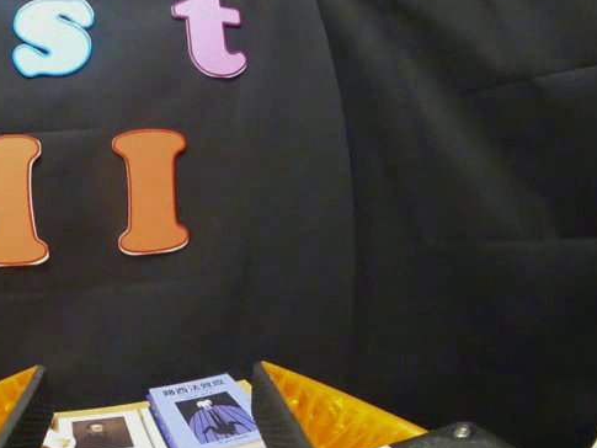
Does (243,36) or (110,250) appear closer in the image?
(110,250)

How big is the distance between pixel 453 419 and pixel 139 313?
33.89 inches

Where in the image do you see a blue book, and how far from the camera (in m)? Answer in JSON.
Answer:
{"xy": [207, 421], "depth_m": 0.550}

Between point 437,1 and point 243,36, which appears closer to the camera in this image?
point 437,1

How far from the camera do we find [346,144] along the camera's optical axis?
1118 mm

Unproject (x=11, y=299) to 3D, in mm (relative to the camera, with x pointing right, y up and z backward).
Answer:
(-573, -195, -666)

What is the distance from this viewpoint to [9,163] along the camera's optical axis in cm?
65.1

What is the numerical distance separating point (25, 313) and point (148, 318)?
0.274 meters

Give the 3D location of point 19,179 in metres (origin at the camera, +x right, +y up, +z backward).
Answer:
(-0.552, 0.103, -0.663)

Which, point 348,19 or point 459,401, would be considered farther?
point 348,19

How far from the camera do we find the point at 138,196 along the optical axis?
81.0 centimetres

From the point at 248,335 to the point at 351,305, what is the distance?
316 mm

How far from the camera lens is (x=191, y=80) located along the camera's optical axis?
877mm

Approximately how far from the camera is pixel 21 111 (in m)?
0.663

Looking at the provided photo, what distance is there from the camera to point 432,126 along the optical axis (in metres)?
0.918

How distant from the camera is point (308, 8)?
3.547ft

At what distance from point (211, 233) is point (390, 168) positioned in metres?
0.491

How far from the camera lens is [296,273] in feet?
3.356
